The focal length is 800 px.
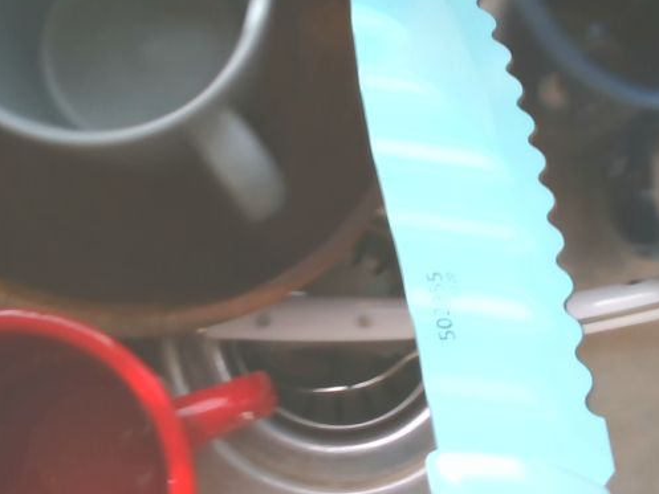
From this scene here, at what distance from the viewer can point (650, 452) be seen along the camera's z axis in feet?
0.872

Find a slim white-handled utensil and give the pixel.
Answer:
(322, 317)

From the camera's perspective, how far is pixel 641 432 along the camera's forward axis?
10.48 inches

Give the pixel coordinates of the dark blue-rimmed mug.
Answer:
(653,17)

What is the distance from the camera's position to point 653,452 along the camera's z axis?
266 mm

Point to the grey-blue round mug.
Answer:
(216, 107)

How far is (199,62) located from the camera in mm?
237

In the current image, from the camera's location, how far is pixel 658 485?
0.265 metres
